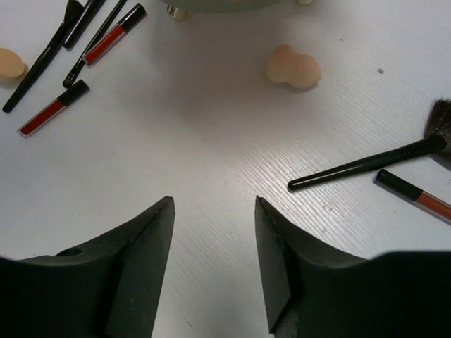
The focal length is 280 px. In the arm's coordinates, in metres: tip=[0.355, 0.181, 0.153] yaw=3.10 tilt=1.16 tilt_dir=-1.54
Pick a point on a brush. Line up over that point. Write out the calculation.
Brush: at (435, 142)
Where the gripper would land: (240, 225)
Error right in the image ≈ 0.187 m
Error up in the image ≈ 0.074 m
Image right, in the arm's axes = (cos(yaw), sin(yaw)) = (cos(3.10), sin(3.10)) = (-0.999, 0.042)
Image up, in the arm's axes = (-sin(yaw), cos(yaw)) = (-0.042, -0.999)
Move = error right × image right + error up × image up = 0.187 × (-0.999, 0.042) + 0.074 × (-0.042, -0.999) = (-0.190, -0.066) m
Target = tip + move = (0.355, 0.181) + (-0.190, -0.066) = (0.165, 0.115) m
Length of the move = √((-0.190)² + (-0.066)²) = 0.201 m
Already lined up (within 0.02 m)? 0.201 ≥ 0.02, so no
